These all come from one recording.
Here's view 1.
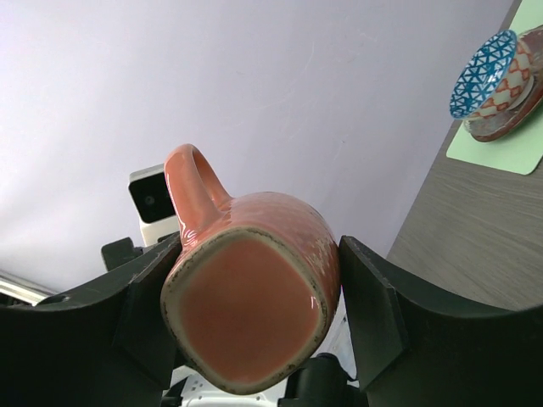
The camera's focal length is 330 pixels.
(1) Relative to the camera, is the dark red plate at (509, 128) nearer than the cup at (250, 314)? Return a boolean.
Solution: false
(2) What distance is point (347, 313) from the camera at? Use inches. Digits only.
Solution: 5.1
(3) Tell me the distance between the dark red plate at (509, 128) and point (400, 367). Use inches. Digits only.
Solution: 17.7
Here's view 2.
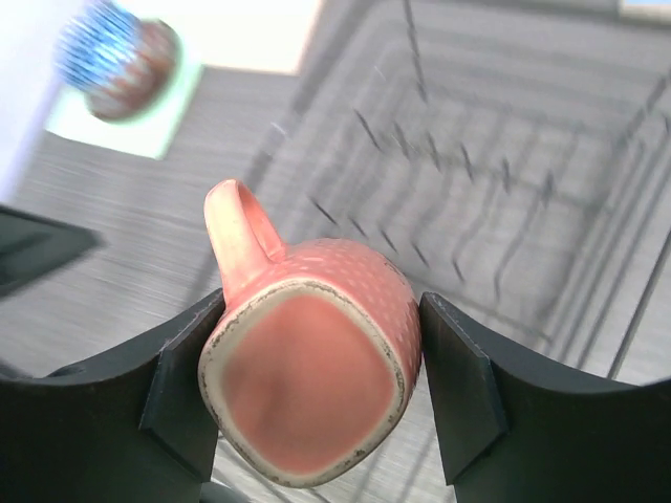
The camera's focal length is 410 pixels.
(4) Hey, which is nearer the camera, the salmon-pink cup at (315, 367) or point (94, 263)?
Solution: salmon-pink cup at (315, 367)
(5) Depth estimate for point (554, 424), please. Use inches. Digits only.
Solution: 2.2
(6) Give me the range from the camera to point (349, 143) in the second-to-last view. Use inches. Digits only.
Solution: 26.0
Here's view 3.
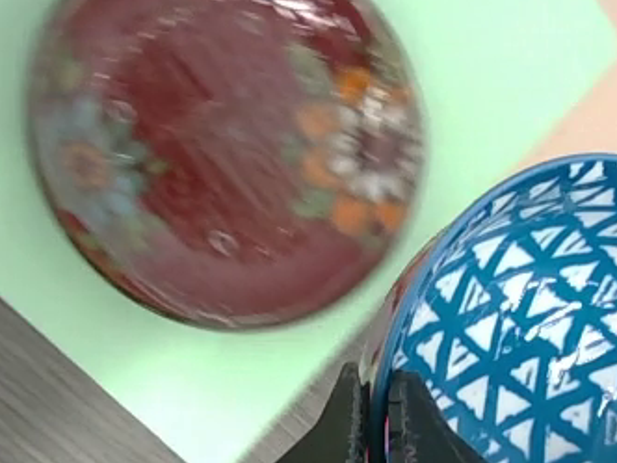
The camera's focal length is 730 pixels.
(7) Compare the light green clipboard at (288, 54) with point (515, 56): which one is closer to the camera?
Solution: light green clipboard at (288, 54)
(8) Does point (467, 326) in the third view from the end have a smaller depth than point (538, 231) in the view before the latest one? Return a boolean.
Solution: true
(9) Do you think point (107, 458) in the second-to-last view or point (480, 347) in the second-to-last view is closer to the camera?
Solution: point (107, 458) in the second-to-last view
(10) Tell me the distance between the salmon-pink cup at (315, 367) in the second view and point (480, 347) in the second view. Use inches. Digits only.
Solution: 1.5
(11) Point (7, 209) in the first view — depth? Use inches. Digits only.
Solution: 29.7
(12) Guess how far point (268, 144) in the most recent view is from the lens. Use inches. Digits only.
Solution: 12.2
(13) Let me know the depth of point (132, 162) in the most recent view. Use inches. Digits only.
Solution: 11.3
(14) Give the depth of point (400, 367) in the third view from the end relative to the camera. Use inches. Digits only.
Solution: 3.0
